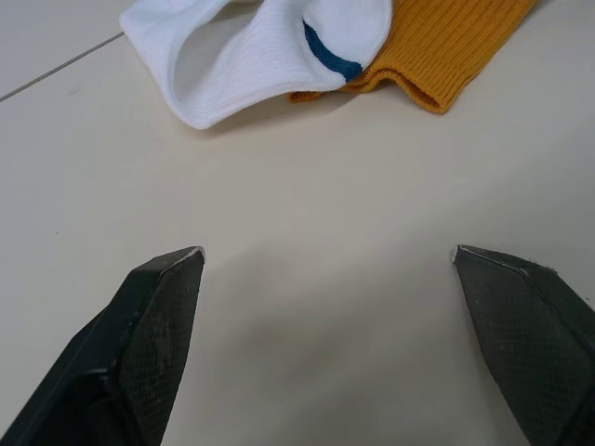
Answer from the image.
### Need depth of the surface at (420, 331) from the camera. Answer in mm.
Measured from the camera, the surface at (420, 331) is 96 millimeters away.

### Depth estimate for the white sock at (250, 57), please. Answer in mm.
In camera coordinates, the white sock at (250, 57) has a depth of 138 millimeters.

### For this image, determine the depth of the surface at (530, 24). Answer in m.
The z-distance from the camera to the surface at (530, 24) is 0.140 meters.

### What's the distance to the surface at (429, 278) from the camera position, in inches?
From the lens, the surface at (429, 278) is about 4.0 inches away.

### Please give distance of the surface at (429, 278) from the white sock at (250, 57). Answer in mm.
The Euclidean distance from the surface at (429, 278) to the white sock at (250, 57) measures 102 millimeters.

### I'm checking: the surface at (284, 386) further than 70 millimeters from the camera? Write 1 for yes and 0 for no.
1

